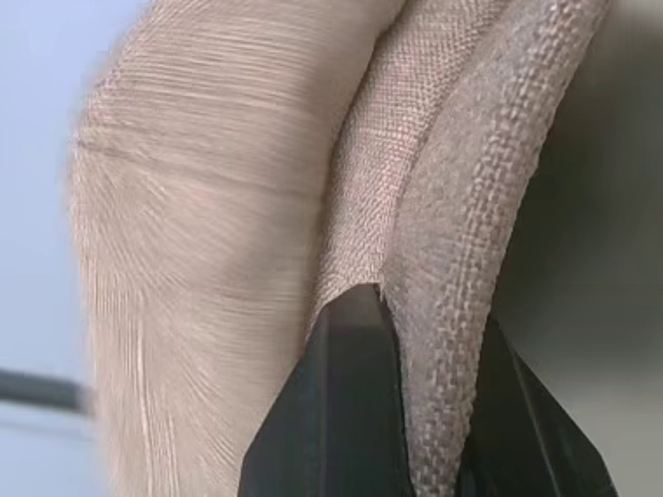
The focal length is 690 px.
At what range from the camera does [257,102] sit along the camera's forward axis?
10.1 cm

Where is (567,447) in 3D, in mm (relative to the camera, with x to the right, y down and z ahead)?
(22, 19, 65)

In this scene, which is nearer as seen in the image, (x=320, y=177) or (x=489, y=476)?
(x=489, y=476)

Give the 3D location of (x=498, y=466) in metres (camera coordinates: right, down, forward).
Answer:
(0.015, 0.020, 0.062)

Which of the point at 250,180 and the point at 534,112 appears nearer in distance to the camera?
the point at 534,112

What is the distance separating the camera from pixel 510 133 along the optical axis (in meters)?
0.066

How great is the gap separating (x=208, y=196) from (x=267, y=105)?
16 millimetres

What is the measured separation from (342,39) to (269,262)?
3.5cm

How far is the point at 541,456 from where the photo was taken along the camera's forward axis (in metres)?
0.064

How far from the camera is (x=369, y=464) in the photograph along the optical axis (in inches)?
2.43

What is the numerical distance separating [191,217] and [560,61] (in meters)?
0.059

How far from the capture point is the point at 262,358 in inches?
4.15

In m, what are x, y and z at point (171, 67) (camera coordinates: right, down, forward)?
(-0.024, -0.027, 0.103)

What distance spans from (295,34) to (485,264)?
0.169 feet

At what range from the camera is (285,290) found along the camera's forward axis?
0.106 meters

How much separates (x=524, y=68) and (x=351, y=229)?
4.3cm

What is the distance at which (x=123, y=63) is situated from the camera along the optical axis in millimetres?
105

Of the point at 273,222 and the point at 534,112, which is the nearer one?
the point at 534,112

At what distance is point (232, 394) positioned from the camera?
10.6 centimetres

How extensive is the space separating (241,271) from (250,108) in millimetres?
24

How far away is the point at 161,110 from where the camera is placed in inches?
4.06
